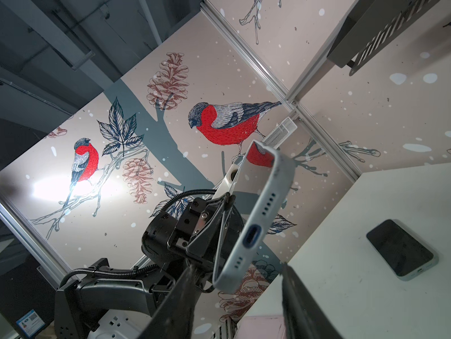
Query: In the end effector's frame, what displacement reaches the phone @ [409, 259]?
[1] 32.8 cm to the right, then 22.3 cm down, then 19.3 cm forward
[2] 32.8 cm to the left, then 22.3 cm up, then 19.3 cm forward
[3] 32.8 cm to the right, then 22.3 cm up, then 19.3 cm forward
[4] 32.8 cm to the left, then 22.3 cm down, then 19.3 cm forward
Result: 1
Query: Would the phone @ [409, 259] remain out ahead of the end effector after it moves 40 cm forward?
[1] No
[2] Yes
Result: 1
